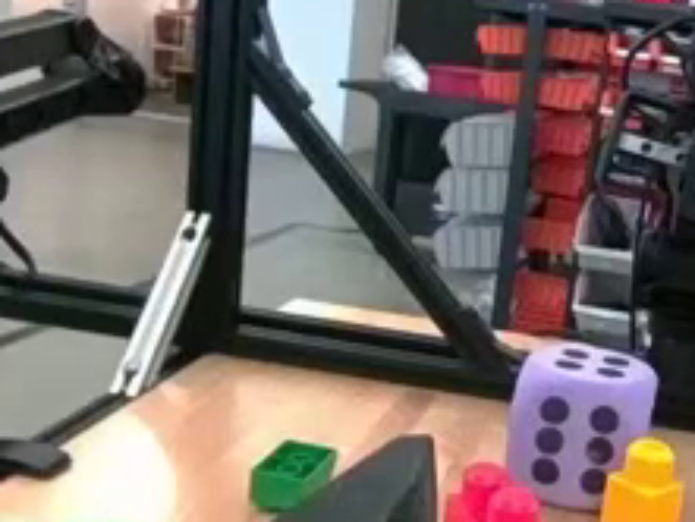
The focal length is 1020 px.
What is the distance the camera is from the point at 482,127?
2830 millimetres

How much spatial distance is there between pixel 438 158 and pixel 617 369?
3.833 m

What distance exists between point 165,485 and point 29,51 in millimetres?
476

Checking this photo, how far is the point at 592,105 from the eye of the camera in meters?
2.573

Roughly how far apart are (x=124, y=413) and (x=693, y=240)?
15.67 inches

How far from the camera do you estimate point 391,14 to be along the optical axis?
5.274 m

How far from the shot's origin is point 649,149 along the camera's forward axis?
1.811 ft

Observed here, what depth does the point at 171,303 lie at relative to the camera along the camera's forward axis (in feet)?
2.470

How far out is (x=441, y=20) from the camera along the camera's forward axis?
188.12 inches

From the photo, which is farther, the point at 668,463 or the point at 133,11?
the point at 133,11

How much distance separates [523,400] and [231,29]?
0.354 metres

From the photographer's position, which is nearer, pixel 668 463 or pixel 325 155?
pixel 668 463

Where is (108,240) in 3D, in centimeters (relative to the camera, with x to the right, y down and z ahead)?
(-92.3, -7.7, 428.6)

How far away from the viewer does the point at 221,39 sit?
0.759m

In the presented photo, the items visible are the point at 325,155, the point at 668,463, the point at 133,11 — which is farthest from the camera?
the point at 133,11

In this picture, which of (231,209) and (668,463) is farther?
(231,209)

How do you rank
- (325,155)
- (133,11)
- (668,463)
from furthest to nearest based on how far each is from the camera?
(133,11)
(325,155)
(668,463)

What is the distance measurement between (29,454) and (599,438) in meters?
0.316

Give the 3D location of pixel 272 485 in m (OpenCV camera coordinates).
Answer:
(-0.038, 0.119, 0.550)

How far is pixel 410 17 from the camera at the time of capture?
486.8 centimetres

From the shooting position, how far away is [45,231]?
437.5cm

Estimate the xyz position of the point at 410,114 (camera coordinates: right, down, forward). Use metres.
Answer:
(0.284, -0.623, 4.397)

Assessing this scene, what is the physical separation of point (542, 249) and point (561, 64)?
1.662ft
